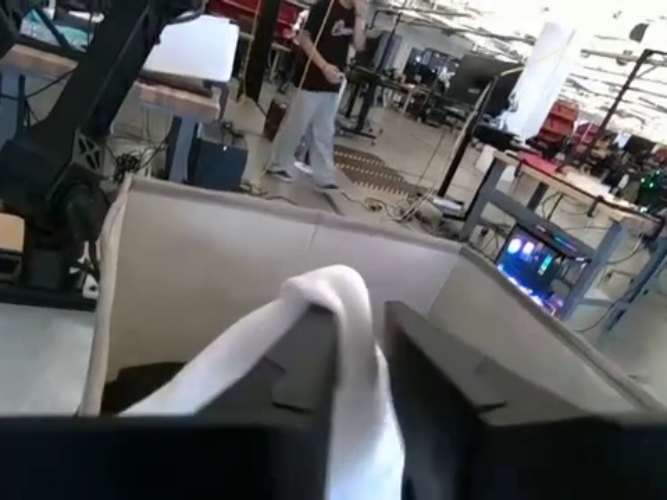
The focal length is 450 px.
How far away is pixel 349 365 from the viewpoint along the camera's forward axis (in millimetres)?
103

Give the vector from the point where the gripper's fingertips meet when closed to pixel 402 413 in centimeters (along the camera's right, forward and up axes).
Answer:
(0.7, -1.9, -1.4)

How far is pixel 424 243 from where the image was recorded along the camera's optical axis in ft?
1.327

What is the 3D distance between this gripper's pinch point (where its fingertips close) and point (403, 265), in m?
0.299

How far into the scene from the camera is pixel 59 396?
14.42 inches

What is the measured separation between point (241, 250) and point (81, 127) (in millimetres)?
206

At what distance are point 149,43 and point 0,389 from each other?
34.2 cm

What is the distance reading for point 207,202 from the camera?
1.045 ft

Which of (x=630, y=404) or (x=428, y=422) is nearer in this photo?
(x=428, y=422)

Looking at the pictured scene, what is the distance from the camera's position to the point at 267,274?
14.01 inches

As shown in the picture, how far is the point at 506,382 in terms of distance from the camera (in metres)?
0.067

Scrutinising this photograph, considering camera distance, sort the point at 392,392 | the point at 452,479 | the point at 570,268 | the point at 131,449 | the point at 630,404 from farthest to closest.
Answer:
the point at 570,268 → the point at 630,404 → the point at 392,392 → the point at 452,479 → the point at 131,449

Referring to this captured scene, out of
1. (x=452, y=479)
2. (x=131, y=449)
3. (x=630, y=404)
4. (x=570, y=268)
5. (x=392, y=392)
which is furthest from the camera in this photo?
(x=570, y=268)

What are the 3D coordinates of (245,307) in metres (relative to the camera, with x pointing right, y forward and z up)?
(-0.071, 0.358, -0.046)

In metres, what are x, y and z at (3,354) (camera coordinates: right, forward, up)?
(-0.293, 0.384, -0.093)

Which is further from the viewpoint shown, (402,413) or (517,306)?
(517,306)

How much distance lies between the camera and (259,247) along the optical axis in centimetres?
34.6

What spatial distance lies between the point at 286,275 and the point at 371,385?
261 millimetres

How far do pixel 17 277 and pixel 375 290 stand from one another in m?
0.375

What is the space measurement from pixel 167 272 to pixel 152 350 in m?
0.066

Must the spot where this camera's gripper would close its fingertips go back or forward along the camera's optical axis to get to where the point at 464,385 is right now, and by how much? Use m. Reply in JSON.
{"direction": "back", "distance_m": 0.044}

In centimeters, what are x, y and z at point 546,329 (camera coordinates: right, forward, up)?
(15.9, 34.0, -6.0)

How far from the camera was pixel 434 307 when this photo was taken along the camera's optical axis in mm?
432

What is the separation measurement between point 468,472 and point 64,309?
0.497 m

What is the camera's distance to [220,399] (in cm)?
6.1

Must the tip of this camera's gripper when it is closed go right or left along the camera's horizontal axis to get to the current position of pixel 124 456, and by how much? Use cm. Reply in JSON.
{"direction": "left", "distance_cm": 2.2}

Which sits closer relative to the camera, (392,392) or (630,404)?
(392,392)
